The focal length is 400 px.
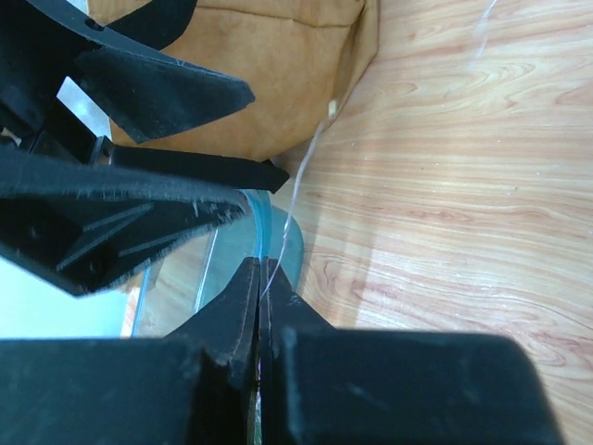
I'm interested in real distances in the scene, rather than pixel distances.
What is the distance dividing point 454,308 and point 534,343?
0.185 feet

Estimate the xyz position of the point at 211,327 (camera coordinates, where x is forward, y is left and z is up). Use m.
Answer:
(0.081, 0.018, -0.022)

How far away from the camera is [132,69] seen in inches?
7.11

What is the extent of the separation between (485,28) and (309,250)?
25.8cm

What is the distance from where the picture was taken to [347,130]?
0.43 meters

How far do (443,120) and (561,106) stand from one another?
8.4 cm

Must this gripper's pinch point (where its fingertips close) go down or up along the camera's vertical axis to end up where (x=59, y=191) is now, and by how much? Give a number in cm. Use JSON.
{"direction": "up", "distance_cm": 2.7}

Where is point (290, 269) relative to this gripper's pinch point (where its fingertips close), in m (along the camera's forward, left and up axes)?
(0.291, -0.013, -0.034)

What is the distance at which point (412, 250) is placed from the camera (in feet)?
1.16

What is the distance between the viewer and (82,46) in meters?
0.17

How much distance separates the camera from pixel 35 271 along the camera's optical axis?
143mm

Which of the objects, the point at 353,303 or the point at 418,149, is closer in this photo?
the point at 418,149

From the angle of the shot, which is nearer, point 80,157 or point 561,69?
point 80,157

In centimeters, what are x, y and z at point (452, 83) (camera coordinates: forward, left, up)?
(34.9, -13.2, 11.8)

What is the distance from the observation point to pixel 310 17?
38.3 centimetres

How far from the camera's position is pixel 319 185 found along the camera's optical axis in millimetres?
447

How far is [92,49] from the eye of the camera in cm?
17.1

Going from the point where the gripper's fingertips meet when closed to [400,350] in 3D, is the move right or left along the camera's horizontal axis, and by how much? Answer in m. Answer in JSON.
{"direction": "right", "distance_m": 0.029}

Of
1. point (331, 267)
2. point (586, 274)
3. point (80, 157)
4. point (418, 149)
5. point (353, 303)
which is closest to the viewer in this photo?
point (80, 157)

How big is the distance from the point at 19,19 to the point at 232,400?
0.629 feet

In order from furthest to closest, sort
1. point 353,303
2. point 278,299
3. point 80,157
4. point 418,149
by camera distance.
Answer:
point 353,303 > point 418,149 > point 80,157 > point 278,299

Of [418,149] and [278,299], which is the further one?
[418,149]

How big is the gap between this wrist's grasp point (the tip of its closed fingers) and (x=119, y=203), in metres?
0.05

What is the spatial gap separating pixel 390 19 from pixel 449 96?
11.9 centimetres

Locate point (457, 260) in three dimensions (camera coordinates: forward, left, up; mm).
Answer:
(325, -125, -30)

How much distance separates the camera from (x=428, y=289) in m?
0.34

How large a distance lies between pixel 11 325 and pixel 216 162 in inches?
25.36
